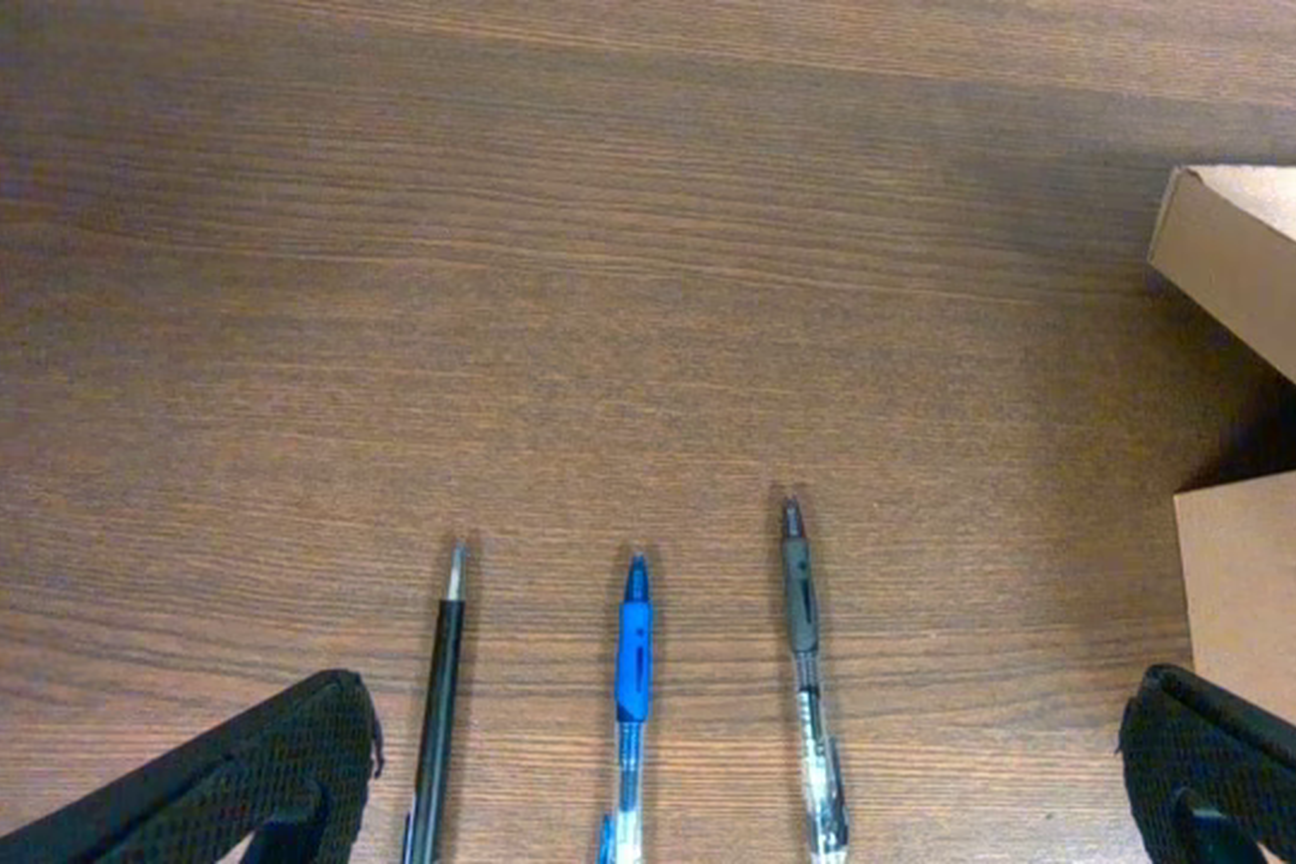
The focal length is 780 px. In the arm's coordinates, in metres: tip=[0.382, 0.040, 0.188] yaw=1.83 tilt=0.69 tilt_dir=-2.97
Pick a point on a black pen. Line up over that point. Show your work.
Black pen: pixel (430, 781)
Where the gripper would land: (719, 646)
Error right in the picture: about -0.098 m
Error up in the picture: about -0.044 m
Picture right, in the arm's axes = (cos(yaw), sin(yaw)) = (cos(1.83), sin(1.83)) = (-0.256, 0.967)
Picture up, in the arm's axes = (-sin(yaw), cos(yaw)) = (-0.967, -0.256)
Move = error right * picture right + error up * picture up = -0.098 * (-0.256, 0.967) + (-0.044) * (-0.967, -0.256) = (0.068, -0.084) m
Target = tip + move = (0.382, 0.040) + (0.068, -0.084) = (0.450, -0.044) m
Distance to move = sqrt(0.068^2 + (-0.084)^2) = 0.108 m
Already lined up (within 0.02 m)? 0.108 >= 0.02, so no
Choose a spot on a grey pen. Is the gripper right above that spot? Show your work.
Grey pen: pixel (819, 745)
Where the gripper would land: (719, 646)
Error right in the picture: about 0.037 m
Error up in the picture: about -0.034 m
Picture right, in the arm's axes = (cos(yaw), sin(yaw)) = (cos(1.83), sin(1.83)) = (-0.256, 0.967)
Picture up, in the arm's axes = (-sin(yaw), cos(yaw)) = (-0.967, -0.256)
Move = error right * picture right + error up * picture up = 0.037 * (-0.256, 0.967) + (-0.034) * (-0.967, -0.256) = (0.023, 0.044) m
Target = tip + move = (0.382, 0.040) + (0.023, 0.044) = (0.405, 0.084) m
Distance to move = sqrt(0.023^2 + 0.044^2) = 0.050 m
Lined up (within 0.02 m)? 0.050 >= 0.02, so no
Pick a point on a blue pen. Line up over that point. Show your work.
Blue pen: pixel (632, 668)
Where the gripper would land: (719, 646)
Error right in the picture: about -0.031 m
Error up in the picture: about -0.006 m
Picture right, in the arm's axes = (cos(yaw), sin(yaw)) = (cos(1.83), sin(1.83)) = (-0.256, 0.967)
Picture up, in the arm's axes = (-sin(yaw), cos(yaw)) = (-0.967, -0.256)
Move = error right * picture right + error up * picture up = -0.031 * (-0.256, 0.967) + (-0.006) * (-0.967, -0.256) = (0.014, -0.028) m
Target = tip + move = (0.382, 0.040) + (0.014, -0.028) = (0.396, 0.012) m
Distance to move = sqrt(0.014^2 + (-0.028)^2) = 0.031 m
Already lined up (within 0.02 m)? 0.031 >= 0.02, so no
